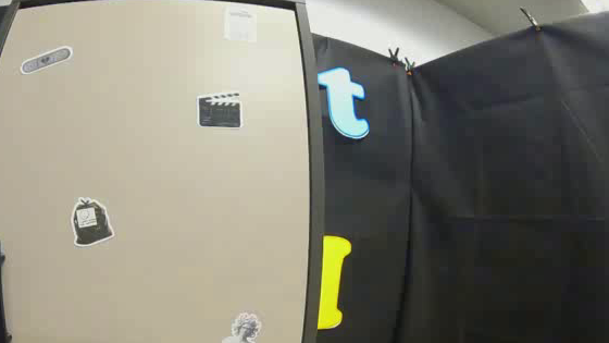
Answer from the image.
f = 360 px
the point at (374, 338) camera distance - 103.6 cm
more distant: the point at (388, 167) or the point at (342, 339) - the point at (388, 167)
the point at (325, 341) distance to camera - 96.3 cm
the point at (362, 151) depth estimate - 112.4 cm
